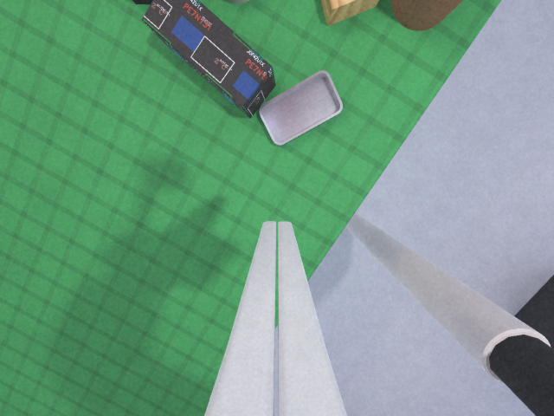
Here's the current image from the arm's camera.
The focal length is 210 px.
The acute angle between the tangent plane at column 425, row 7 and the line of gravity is 1°.
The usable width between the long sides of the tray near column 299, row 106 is 0.048 m.
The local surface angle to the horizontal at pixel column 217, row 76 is 0°.
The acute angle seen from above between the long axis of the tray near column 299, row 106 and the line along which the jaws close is 28°.
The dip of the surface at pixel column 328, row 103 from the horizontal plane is 0°.
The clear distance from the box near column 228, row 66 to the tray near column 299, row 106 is 0.004 m.
